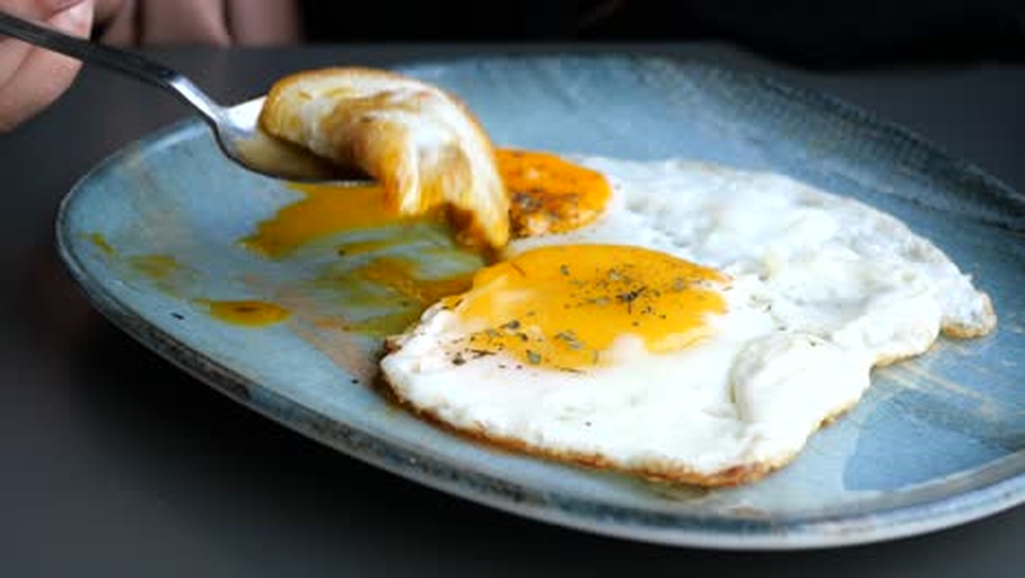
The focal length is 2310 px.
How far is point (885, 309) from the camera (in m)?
0.462
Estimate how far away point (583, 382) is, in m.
0.427
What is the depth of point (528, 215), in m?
0.500
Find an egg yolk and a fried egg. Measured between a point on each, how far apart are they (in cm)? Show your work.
Egg yolk: at (585, 305), depth: about 45.1 cm
Fried egg: at (675, 318), depth: about 44.7 cm
Difference across the image: about 1.7 cm
Depth difference = 45.1 - 44.7 = 0.4 cm
Straight-line distance = sqrt(difference across the image^2 + depth difference^2) = sqrt(1.7^2 + 0.4^2) = 1.7 cm
